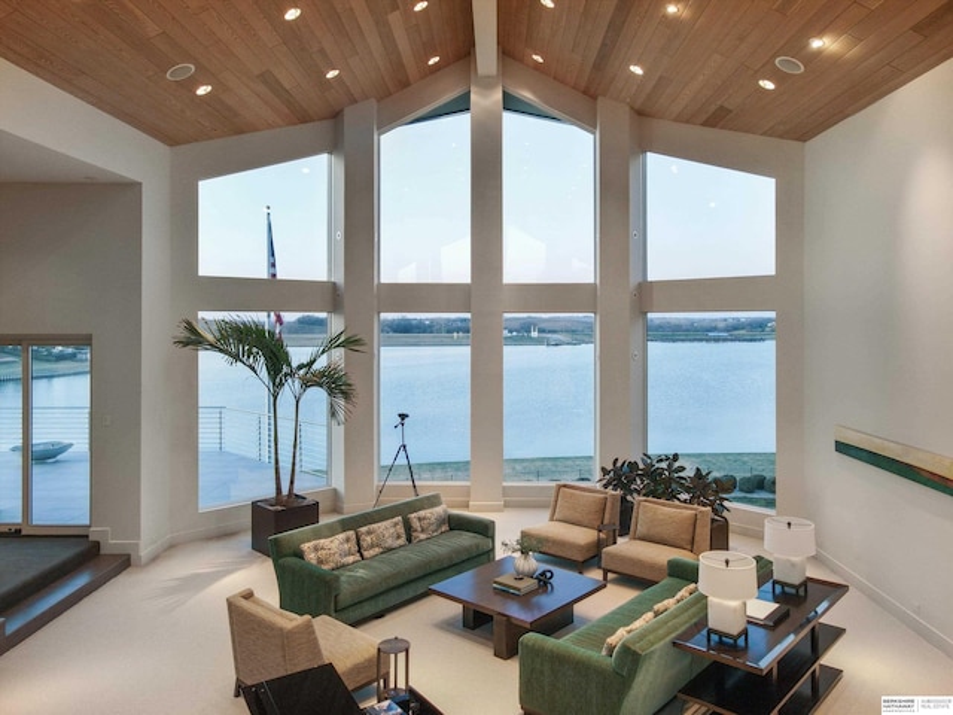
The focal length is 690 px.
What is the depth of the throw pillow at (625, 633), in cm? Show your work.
Opposite edges: (602, 653), (650, 611)
Physical size ≈ 38.6 cm
Apparent size = √((650 - 602)² + (653 - 611)²) = 64 px
Distance = focal length × physical size / apparent size = 690 × 38.6 / 64 = 416.2 cm
